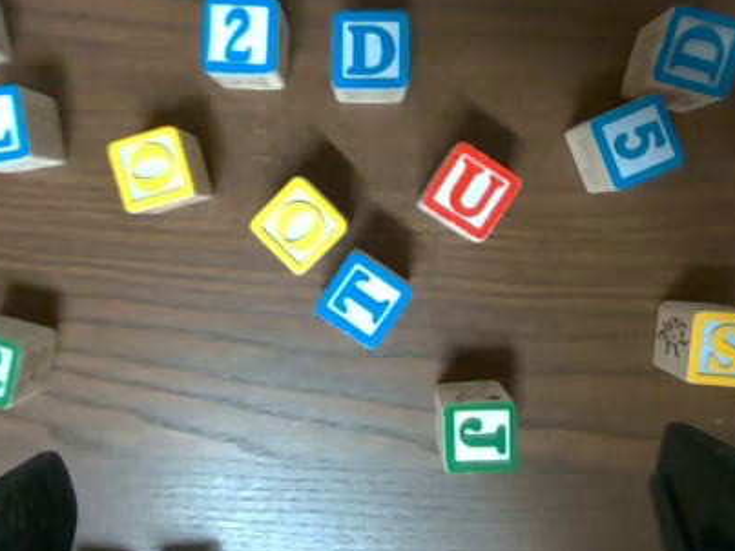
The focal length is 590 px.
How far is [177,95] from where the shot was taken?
0.263 meters

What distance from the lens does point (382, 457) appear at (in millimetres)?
279

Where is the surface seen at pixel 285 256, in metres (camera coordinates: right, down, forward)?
(-0.033, -0.008, 0.240)

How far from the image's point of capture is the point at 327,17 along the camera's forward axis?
0.260 metres

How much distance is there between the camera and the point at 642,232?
0.883 ft

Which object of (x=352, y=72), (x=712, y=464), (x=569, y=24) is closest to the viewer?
(x=712, y=464)

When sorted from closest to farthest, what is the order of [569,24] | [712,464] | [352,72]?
[712,464] → [352,72] → [569,24]

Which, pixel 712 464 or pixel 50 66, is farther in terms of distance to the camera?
pixel 50 66

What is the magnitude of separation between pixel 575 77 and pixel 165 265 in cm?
20.3

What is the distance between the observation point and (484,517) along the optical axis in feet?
0.926

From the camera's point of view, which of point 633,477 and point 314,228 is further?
point 633,477

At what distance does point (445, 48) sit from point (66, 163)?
0.180 m

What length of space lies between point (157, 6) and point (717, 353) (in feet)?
0.921

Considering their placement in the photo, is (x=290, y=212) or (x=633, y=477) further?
(x=633, y=477)

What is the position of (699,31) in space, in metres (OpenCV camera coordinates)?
(0.128, -0.094, 0.231)

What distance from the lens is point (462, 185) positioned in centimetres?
23.7

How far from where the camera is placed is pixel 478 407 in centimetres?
24.6

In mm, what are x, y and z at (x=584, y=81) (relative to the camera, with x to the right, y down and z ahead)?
(95, -86, 263)

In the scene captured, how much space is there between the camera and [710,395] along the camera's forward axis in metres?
0.276

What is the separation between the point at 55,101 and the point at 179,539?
215 millimetres

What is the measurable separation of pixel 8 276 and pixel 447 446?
0.707 ft

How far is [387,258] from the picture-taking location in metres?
0.270

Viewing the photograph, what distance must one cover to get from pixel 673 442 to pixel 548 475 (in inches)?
8.01
